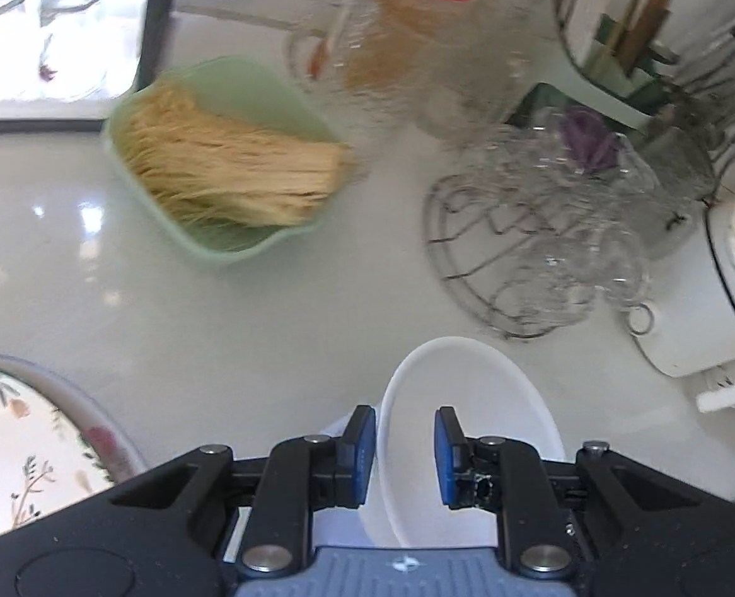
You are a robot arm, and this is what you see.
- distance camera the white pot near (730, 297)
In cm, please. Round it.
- 36 centimeters
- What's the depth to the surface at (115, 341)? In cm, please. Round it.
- 26 centimeters
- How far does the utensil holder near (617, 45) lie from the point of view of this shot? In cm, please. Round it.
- 37 centimeters
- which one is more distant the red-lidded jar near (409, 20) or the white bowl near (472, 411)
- the red-lidded jar
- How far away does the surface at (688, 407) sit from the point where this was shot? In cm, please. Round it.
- 48 centimeters
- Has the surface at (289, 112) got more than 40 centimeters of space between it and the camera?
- no
